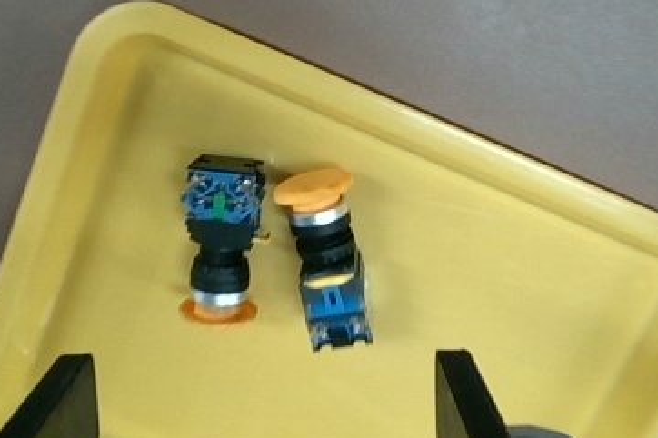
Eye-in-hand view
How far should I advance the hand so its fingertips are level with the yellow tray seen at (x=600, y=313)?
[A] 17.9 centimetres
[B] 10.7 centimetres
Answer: A
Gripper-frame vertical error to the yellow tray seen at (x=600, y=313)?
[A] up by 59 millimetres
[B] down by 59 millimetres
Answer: B
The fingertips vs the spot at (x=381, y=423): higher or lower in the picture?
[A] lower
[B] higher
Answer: B
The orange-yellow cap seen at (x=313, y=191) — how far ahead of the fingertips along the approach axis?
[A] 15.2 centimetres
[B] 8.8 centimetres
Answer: A
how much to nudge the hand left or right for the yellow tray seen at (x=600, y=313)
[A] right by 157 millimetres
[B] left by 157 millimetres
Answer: A
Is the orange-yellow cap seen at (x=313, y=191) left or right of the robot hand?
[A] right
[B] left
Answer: A
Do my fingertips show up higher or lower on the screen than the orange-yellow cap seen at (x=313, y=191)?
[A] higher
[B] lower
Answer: B
